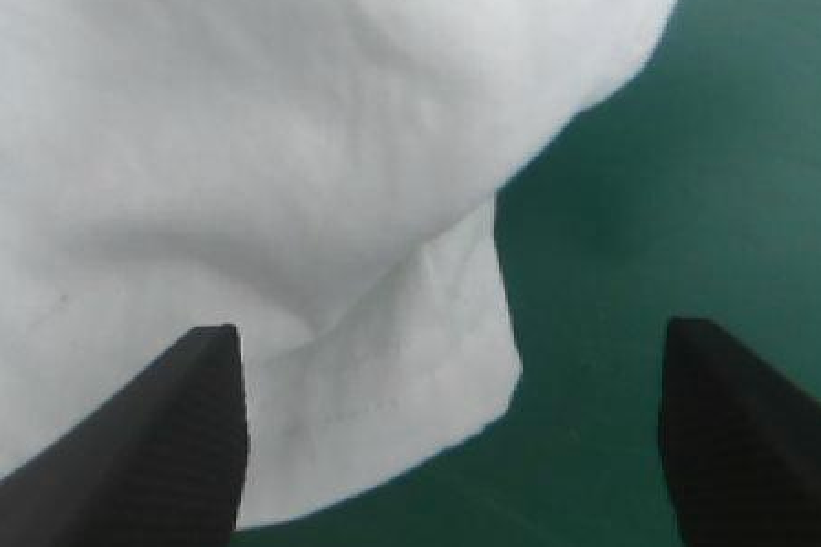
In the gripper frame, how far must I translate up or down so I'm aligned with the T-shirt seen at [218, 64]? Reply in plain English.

The T-shirt seen at [218, 64] is 3.9 centimeters up.

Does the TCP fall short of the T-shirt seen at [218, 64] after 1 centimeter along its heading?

Yes

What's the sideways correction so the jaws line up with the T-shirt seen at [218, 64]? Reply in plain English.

From here, 3.2 centimeters left.

